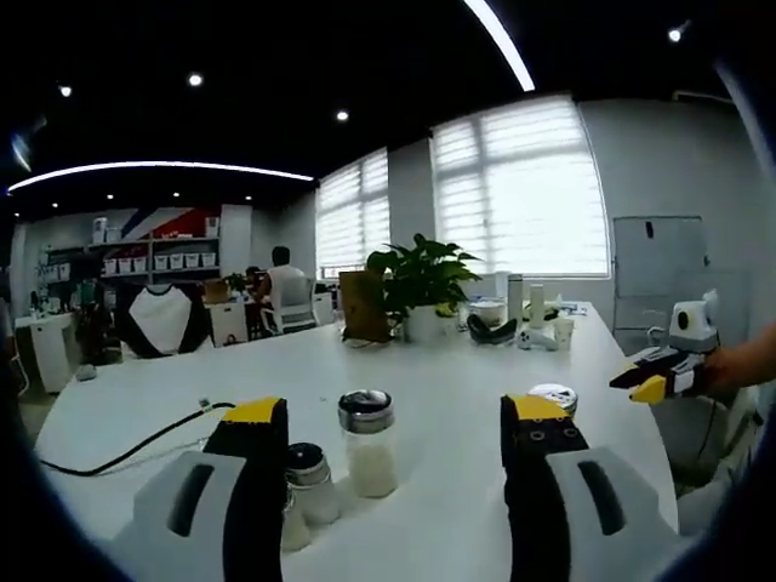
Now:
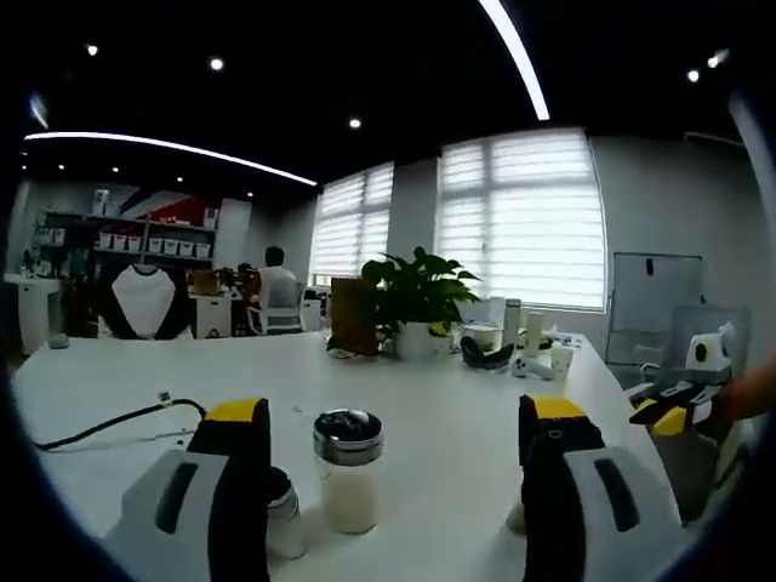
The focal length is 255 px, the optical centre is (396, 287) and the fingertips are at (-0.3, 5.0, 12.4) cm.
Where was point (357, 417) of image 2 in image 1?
[374, 396]
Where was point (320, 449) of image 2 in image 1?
[345, 422]
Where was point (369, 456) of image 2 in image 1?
[383, 424]
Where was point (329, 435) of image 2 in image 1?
[351, 411]
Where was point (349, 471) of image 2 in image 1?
[369, 441]
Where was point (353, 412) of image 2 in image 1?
[371, 392]
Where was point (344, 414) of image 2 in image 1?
[361, 393]
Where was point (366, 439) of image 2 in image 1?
[380, 410]
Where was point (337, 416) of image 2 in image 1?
[355, 396]
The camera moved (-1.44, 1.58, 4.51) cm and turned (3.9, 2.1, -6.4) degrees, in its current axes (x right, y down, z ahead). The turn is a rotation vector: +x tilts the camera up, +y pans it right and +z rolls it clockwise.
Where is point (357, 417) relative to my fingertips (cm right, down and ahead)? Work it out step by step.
Same point in image 1: (374, 396)
Lens distortion: too large to triangulate
Depth by eye ≈ 18.0 cm
Right of the camera ≈ -3.1 cm
Down from the camera ≈ 10.3 cm
From the fingertips = (right, down, depth) - fingertips = (-3.1, 10.3, 18.0) - (-0.3, 5.0, 12.4) = (-2.8, 5.3, 5.6) cm
If I closed now, would that point be between the fingertips? no
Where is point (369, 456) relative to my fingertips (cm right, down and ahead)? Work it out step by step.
Same point in image 1: (383, 424)
Lens distortion: large, but it mostly cancels out here
Corrected for the turn = (383, 424) rotated by (-3.9, -2.1, 6.4) degrees = (356, 445)
Parallax in x = 356 - 369 = -13 px
Pixels from centre = 356 - 396 = -40 px
Depth = (focal length · move right - pixels from centre · move ahead) / parallax = (255 · (-1.44) - (-40) · 4.51) / (-13) = (-367.2 - (-180.4)) / (-13) = -186.8 / (-13) = 14.4 cm
Right of the camera ≈ -1.9 cm
Down from the camera ≈ 11.4 cm
From the fingertips = (right, down, depth) - fingertips = (-1.9, 11.4, 14.4) - (-0.3, 5.0, 12.4) = (-1.6, 6.4, 2.0) cm
If I closed now, would that point be between the fingertips? no
